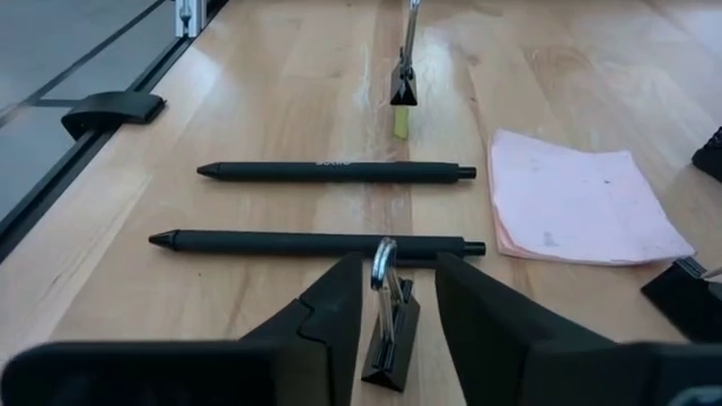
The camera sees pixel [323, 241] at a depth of 15.9 cm.
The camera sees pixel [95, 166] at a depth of 20.6 cm.
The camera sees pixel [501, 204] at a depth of 17.5 cm.
